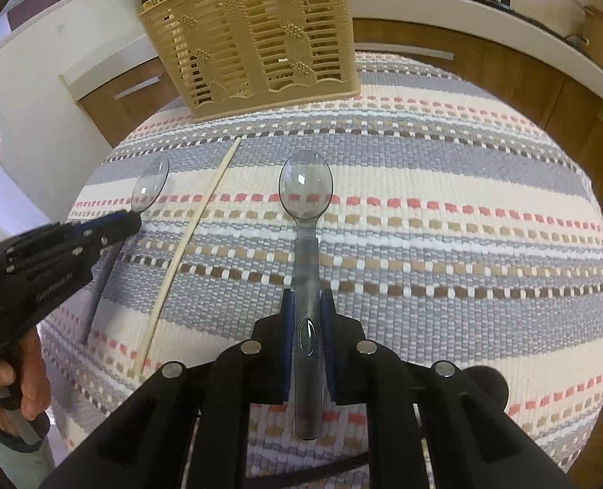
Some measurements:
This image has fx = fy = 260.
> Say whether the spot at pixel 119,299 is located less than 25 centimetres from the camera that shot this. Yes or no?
Yes
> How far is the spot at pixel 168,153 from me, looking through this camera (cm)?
Maybe 22.6 centimetres.
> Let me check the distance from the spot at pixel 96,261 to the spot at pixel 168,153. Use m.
They're about 0.151 metres apart.
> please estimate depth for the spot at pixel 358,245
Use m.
Estimated at 0.143 metres.
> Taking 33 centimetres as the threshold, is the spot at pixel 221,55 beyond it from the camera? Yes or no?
No
